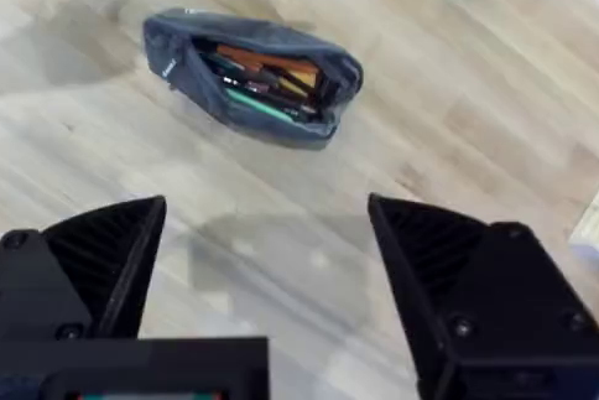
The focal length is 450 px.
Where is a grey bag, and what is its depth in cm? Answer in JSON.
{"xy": [175, 29], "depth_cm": 43.0}
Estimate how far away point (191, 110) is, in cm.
51.1
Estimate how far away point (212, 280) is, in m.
0.504
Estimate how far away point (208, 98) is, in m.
0.457
